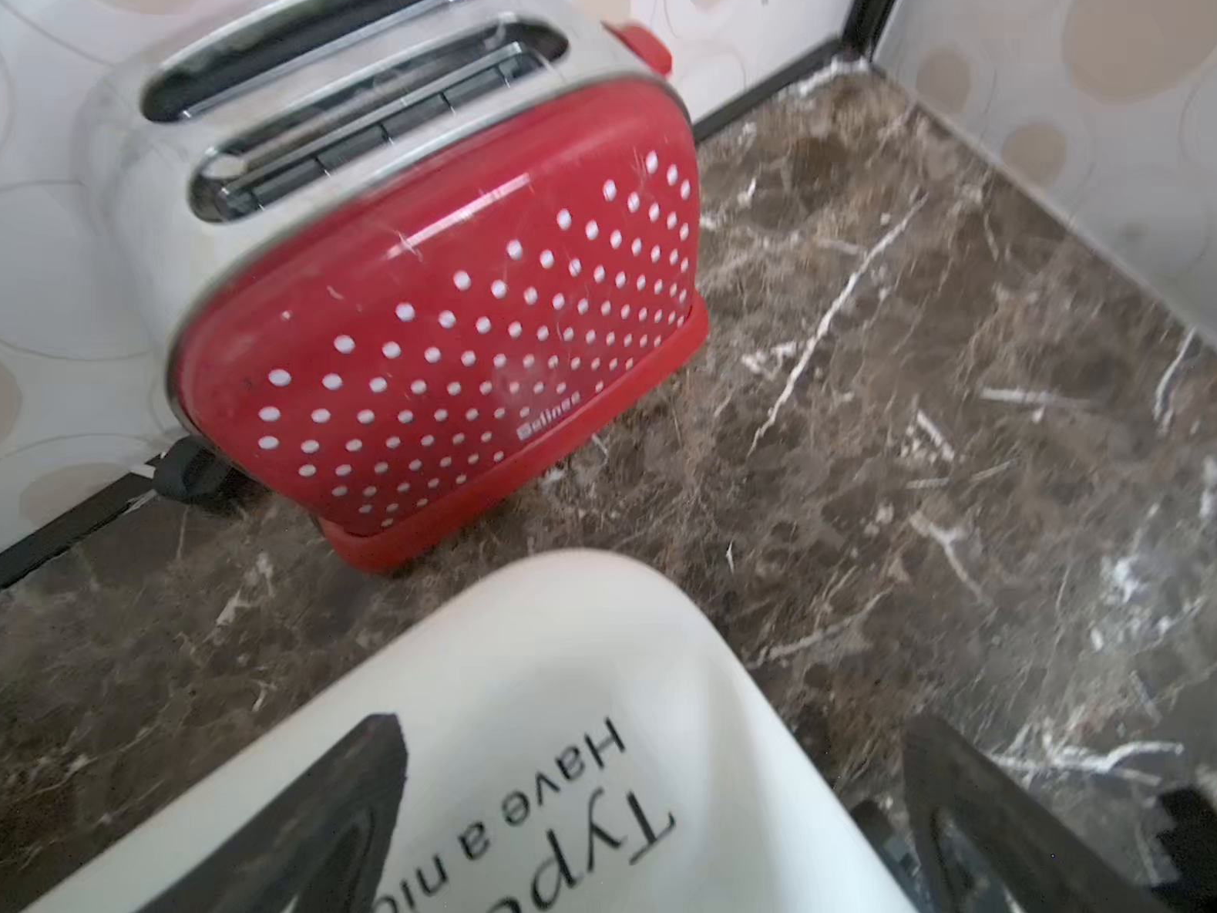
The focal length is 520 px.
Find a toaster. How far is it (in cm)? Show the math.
Location: (438, 334)
Edge pixels: (152, 355), (695, 141)
Size in the image = √((695 − 152)² + (355 − 141)²) = 584 px
Actual size ≈ 22.4 cm
Distance from the camera = focal length × actual size ÷ size in the image = 520 × 22.4 ÷ 584 = 19.9 cm
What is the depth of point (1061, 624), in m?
0.332
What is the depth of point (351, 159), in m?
0.183
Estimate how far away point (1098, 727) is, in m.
0.314
